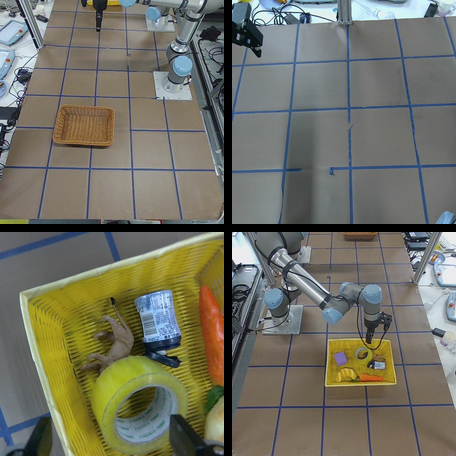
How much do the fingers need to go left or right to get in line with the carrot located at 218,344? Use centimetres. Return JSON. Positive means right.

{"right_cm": 15}

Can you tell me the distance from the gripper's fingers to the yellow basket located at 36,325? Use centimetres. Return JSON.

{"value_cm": 15}

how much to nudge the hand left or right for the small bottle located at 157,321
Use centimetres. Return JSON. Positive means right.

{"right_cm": 7}

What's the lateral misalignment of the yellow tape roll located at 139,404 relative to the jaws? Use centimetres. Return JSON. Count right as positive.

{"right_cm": 5}

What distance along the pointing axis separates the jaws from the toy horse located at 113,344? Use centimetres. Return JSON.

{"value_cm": 13}

